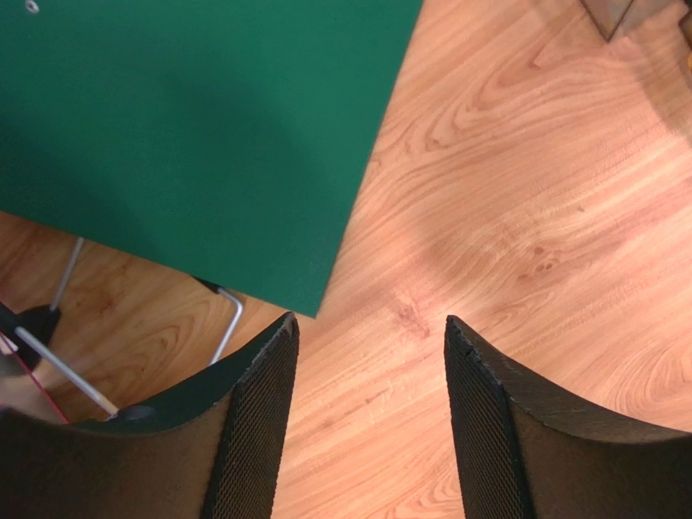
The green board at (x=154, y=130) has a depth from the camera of 0.302 m.
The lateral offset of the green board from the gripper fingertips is 0.142 m to the left.
